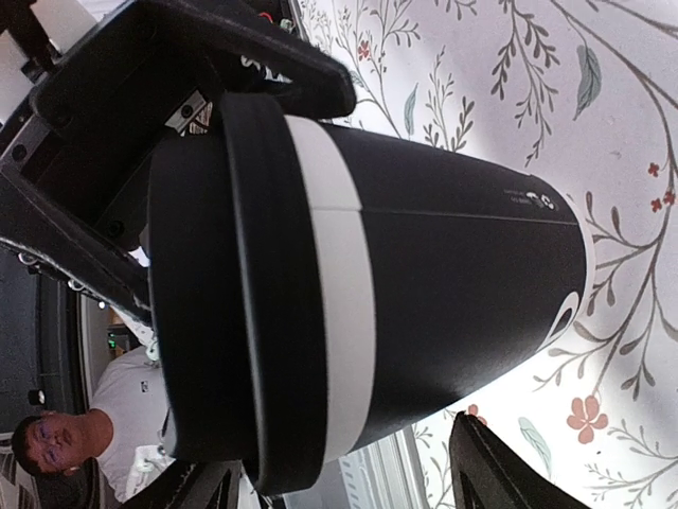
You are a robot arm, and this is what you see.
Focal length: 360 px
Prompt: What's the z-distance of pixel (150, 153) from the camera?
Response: 0.121 m

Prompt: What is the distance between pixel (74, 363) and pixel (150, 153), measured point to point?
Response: 5.201 m

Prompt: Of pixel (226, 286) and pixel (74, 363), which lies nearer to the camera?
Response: pixel (226, 286)

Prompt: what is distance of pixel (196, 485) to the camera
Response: 0.065 m

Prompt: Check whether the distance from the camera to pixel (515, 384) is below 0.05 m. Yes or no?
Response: no

